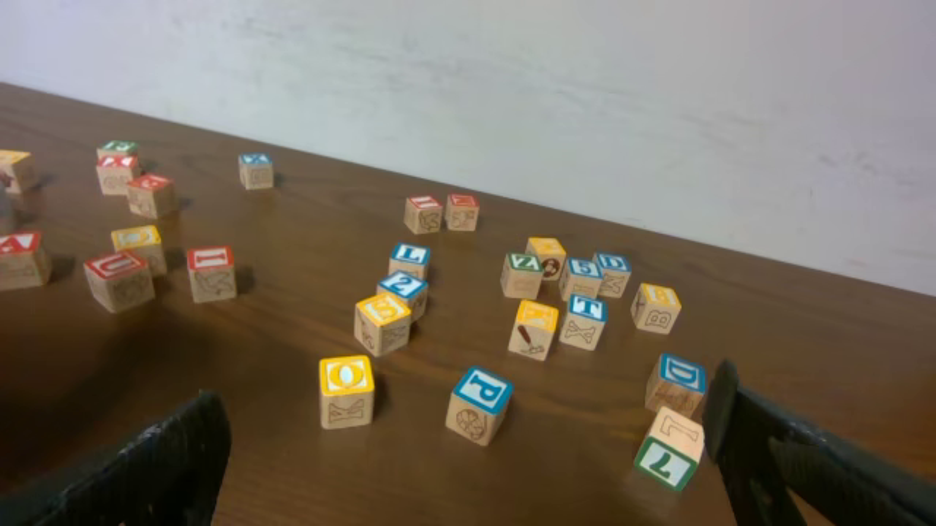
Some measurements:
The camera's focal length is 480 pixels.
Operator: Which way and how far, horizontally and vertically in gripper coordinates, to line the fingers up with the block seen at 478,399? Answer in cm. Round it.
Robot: right: 1, down: 12
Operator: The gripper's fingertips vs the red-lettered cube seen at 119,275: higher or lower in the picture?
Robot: lower
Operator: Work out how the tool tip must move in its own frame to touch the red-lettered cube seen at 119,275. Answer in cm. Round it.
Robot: left: 24, down: 7, forward: 22
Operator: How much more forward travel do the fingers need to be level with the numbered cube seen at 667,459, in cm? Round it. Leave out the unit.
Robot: 14
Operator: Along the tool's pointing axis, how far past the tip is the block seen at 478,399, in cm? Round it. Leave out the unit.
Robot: 15
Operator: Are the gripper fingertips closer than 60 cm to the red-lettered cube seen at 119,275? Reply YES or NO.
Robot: YES
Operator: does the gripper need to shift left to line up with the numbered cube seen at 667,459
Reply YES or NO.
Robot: NO
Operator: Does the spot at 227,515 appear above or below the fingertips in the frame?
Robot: below
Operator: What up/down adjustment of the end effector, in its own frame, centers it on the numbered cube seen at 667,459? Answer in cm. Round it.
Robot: down: 15
